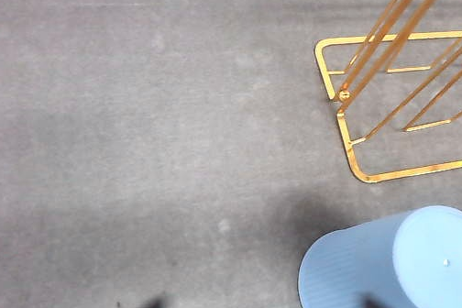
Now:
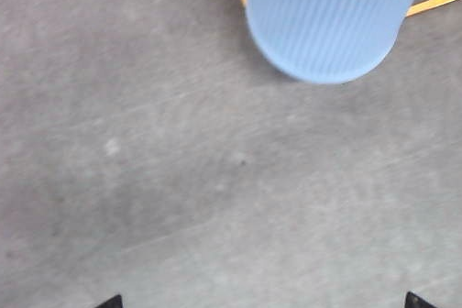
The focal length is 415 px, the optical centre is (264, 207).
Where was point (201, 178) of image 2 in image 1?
[293, 264]
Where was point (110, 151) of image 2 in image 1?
[222, 229]
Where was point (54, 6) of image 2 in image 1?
[196, 108]
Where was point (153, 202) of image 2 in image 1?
[251, 278]
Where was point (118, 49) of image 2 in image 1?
[241, 150]
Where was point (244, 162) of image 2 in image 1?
hidden
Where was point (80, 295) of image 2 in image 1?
out of view
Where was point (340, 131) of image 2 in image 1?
hidden
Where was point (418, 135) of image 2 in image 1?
out of view
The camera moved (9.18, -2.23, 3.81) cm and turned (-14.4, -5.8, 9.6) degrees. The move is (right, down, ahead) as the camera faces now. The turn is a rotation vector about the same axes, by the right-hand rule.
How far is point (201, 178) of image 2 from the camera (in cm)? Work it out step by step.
Match in image 1: (293, 264)
Lens distortion: small
Corrected for the turn = (293, 264) rotated by (14.4, 5.8, -9.6) degrees = (336, 150)
Disparity in x = 336 - 201 = 135 px
Pixels from centre = 336 - 264 = 72 px
Depth = (focal length * move right - pixels from centre * move ahead) / disparity = (415 * 9.18 - 72 * 3.81) / 135 = (3809.7 - 274.32) / 135 = 3535.38 / 135 = 26.2 cm
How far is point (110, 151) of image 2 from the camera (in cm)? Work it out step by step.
Match in image 1: (222, 229)
Lens distortion: small
Corrected for the turn = (222, 229) rotated by (14.4, 5.8, -9.6) degrees = (259, 127)
Disparity in x = 259 - 110 = 149 px
Pixels from centre = 259 - 264 = -5 px
Depth = (focal length * move right - pixels from centre * move ahead) / disparity = (415 * 9.18 - (-5) * 3.81) / 149 = (3809.7 - (-19.05)) / 149 = 3828.75 / 149 = 25.7 cm
